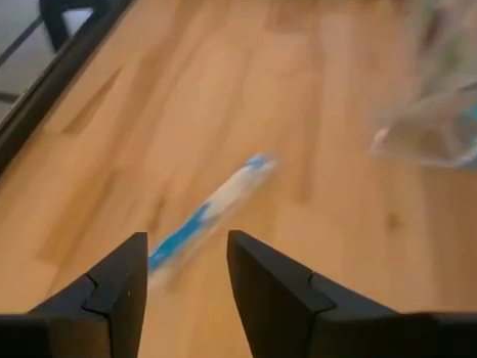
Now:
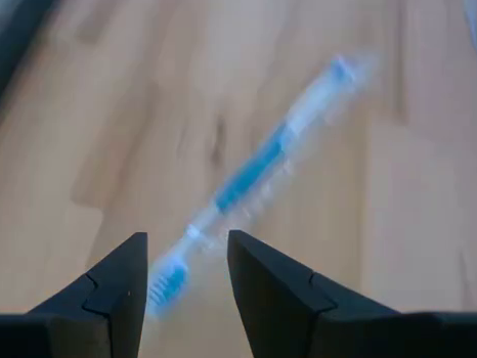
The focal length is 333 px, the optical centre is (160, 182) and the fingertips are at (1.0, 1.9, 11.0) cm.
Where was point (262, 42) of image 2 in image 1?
[203, 138]
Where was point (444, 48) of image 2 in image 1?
[345, 150]
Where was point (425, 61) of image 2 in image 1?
[329, 158]
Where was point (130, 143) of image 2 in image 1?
[89, 213]
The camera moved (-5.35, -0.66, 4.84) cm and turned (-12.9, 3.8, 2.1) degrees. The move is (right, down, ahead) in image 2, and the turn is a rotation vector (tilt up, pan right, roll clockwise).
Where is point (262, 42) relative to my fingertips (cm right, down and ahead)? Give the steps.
Same point in image 1: (203, 138)
Lens distortion: small
Corrected for the turn = (203, 138) rotated by (12.9, -3.8, -2.1) degrees = (179, 57)
Shift in x = 179 - 262 = -83 px
Pixels from centre = 179 - 160 = 19 px
Depth = (focal length * move right - pixels from centre * move ahead) / shift = (333 * (-5.35) - 19 * 4.84) / (-83) = (-1781.55 - 91.96) / (-83) = -1873.51 / (-83) = 22.6 cm
Right of the camera = (x - centre x) * depth / focal length = (262 - 160) * 22.6 / 333 = 6.9 cm
Down from the camera = (y - centre y) * depth / focal length = (42 - 182) * 22.6 / 333 = -9.5 cm
From the fingertips = (right, down, depth) - fingertips = (6.9, -9.5, 22.6) - (1.0, 1.9, 11.0) = (5.9, -11.4, 11.6) cm
Between the fingers? no
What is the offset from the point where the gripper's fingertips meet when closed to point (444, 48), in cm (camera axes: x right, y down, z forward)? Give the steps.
Same point in image 1: (345, 150)
Lens distortion: small
Corrected for the turn = (345, 150) rotated by (12.9, -3.8, -2.1) degrees = (323, 67)
Shift in x = 323 - 444 = -121 px
Pixels from centre = 323 - 160 = 163 px
Depth = (focal length * move right - pixels from centre * move ahead) / shift = (333 * (-5.35) - 163 * 4.84) / (-121) = (-1781.55 - 788.92) / (-121) = -2570.47 / (-121) = 21.2 cm
Right of the camera ≈ 18.4 cm
Down from the camera ≈ -8.6 cm
From the fingertips = (right, down, depth) - fingertips = (18.4, -8.6, 21.2) - (1.0, 1.9, 11.0) = (17.4, -10.5, 10.2) cm
Between the fingers? no
